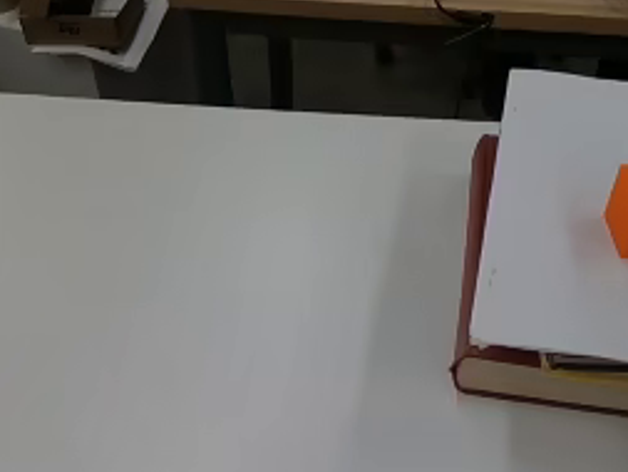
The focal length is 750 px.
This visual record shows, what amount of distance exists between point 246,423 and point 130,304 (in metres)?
0.143

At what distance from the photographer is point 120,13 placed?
4.989ft

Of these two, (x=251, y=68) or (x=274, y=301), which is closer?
(x=274, y=301)

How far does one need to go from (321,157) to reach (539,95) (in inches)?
8.26

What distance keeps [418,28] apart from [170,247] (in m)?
0.738

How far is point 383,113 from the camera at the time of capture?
7.346 ft

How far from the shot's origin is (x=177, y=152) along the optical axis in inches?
28.10

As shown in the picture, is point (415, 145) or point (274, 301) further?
point (415, 145)

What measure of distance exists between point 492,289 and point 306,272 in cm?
18.9

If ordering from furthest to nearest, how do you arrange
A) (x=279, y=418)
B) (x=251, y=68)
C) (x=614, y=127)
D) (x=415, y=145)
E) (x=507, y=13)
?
(x=251, y=68)
(x=507, y=13)
(x=415, y=145)
(x=614, y=127)
(x=279, y=418)

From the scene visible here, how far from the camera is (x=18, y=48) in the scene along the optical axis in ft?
5.322

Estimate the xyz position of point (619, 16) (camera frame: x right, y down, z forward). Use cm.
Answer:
(45.4, -32.8, 113.8)

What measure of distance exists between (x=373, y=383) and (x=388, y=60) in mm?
2055

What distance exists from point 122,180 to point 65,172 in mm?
56

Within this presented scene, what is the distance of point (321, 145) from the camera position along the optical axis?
2.357 ft

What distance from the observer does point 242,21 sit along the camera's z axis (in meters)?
1.271

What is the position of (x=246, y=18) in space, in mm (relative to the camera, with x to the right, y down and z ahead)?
(-112, -364, 1265)

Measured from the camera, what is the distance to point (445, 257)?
60.4 centimetres

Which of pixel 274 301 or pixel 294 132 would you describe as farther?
pixel 294 132

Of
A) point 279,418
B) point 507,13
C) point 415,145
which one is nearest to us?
point 279,418

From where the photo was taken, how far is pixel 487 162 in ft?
2.051

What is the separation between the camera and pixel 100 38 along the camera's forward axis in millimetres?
1522

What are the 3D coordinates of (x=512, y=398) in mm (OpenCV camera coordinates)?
(132, 109, 506)
